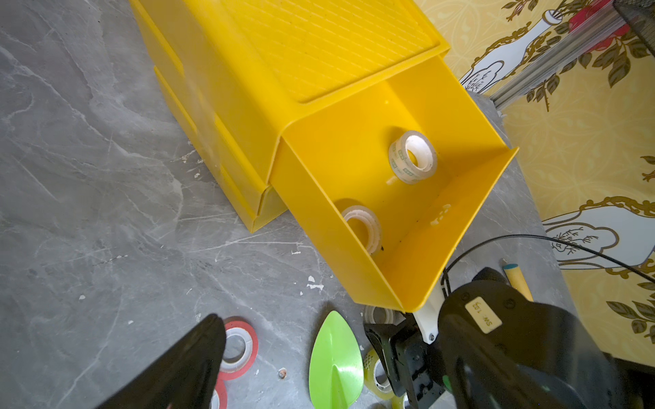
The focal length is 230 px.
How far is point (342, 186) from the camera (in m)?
0.198
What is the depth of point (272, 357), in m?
0.266
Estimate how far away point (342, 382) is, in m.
0.282
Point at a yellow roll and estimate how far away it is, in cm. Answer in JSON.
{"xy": [383, 391], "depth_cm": 28.2}
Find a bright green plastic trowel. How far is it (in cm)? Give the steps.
Pixel: (335, 364)
Edge pixels: (310, 359), (362, 359)
Span in the image = 362 - 310 = 52 px
True span ≈ 6.7 cm
Distance = focal length * true span / span in the image = 230 * 6.7 / 52 = 29.6 cm
